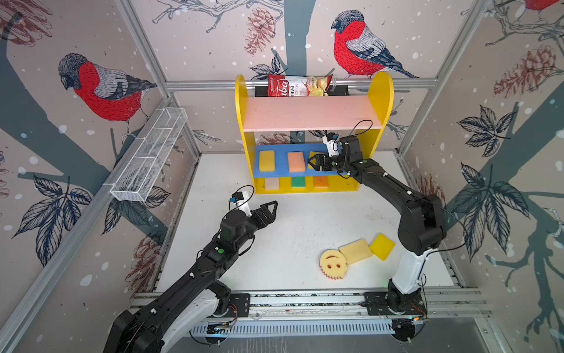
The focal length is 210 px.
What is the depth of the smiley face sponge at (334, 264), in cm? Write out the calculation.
Edges: (324, 273), (343, 254)
Real span ≈ 10.2 cm
Span in the image = √((343 − 324)² + (273 − 254)²) = 27 px
Depth = focal length × real span ÷ span in the image = 210 × 10.2 ÷ 27 = 79.3 cm
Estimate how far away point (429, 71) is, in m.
0.914
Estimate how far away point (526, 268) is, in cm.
61.6
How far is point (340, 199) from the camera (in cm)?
103.2
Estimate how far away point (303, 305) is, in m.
0.757
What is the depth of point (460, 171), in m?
0.831
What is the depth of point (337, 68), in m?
0.928
